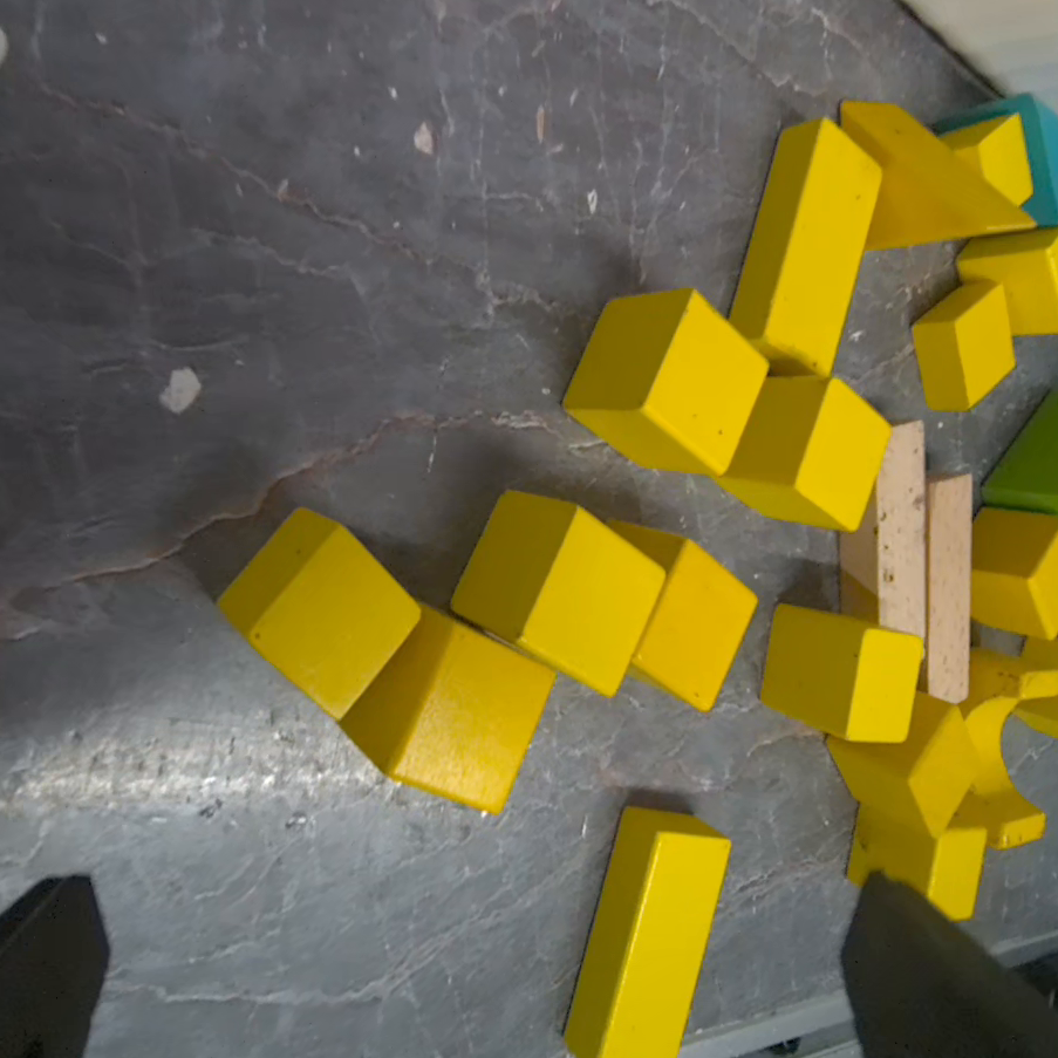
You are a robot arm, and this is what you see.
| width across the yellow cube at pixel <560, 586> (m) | 0.040 |
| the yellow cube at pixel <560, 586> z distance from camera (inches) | 6.3 |
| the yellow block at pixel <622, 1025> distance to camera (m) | 0.202 |
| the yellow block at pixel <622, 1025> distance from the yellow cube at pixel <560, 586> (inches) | 4.7 |
